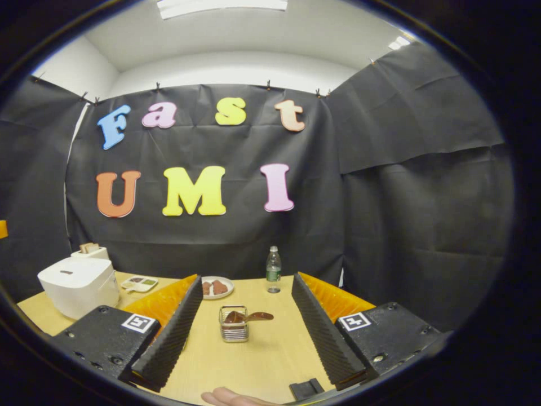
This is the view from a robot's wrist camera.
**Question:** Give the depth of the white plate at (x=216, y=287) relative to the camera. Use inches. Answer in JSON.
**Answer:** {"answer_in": 26.3}

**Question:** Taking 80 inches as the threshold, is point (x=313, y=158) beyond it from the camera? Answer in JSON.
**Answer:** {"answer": false}

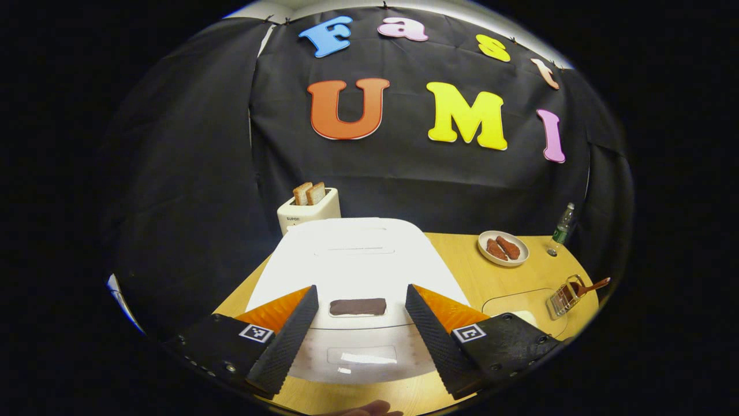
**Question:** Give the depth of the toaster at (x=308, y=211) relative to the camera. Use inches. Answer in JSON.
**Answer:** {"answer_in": 16.5}

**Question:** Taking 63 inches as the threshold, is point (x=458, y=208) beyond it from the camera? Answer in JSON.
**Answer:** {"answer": false}

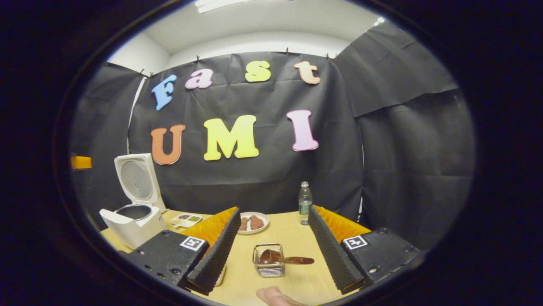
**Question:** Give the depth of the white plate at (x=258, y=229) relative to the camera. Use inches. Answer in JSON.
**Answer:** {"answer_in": 19.4}

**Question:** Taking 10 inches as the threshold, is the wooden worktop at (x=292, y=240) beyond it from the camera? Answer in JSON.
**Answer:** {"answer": true}

